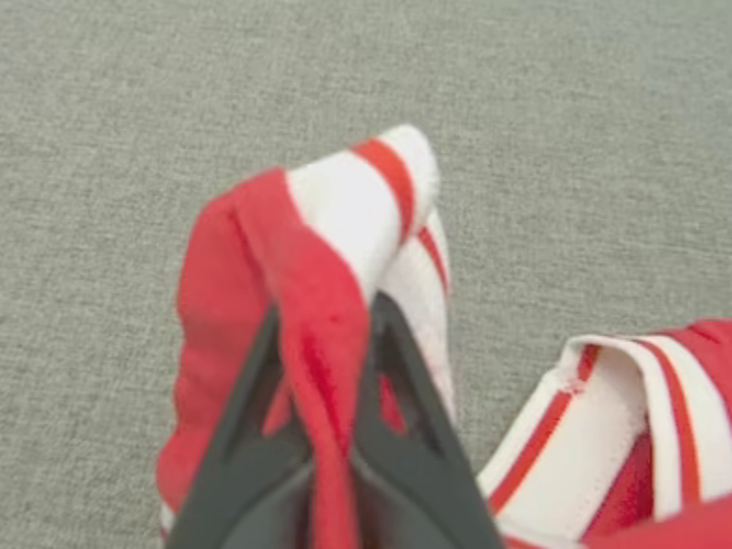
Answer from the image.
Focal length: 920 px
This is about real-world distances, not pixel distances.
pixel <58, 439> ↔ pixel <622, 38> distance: 22 centimeters.
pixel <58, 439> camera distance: 18 centimeters.
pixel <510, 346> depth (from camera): 21 centimeters.
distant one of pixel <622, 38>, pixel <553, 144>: Pixel <622, 38>.
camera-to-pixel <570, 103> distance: 27 centimeters.
